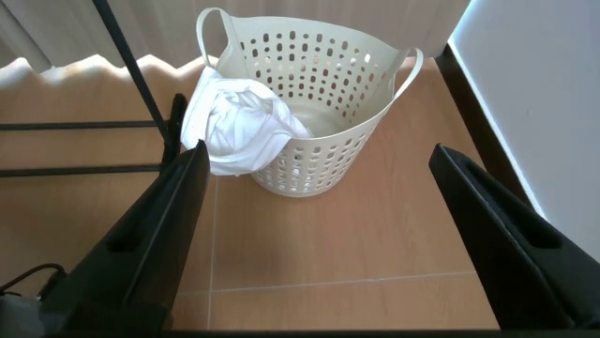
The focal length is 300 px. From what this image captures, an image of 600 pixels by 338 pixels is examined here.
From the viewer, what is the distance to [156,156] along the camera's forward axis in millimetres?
871

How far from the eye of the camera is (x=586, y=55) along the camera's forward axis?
0.653 meters

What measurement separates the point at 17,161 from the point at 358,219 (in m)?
0.960

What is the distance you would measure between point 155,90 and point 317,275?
2.566 ft

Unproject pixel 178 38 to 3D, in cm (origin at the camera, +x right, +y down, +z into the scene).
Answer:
(-40.1, -43.4, 99.8)

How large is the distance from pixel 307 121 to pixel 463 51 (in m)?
0.595

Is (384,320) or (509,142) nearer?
(384,320)

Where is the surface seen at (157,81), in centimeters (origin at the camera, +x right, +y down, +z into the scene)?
(-48.0, -30.0, 102.0)

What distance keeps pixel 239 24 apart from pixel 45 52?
2.322 ft

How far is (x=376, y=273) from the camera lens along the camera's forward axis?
2.403 feet

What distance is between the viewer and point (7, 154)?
0.839 m

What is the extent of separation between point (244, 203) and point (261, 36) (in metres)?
0.437

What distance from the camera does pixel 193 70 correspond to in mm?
1056

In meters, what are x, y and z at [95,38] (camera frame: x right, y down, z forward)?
(-0.646, -0.413, 0.942)

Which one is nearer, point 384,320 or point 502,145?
point 384,320

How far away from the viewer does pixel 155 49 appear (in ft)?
3.329

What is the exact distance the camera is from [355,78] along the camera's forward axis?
2.581 feet

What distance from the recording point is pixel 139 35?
98.2 cm

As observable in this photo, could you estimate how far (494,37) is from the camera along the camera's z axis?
0.879m

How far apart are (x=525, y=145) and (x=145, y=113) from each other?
44.08 inches
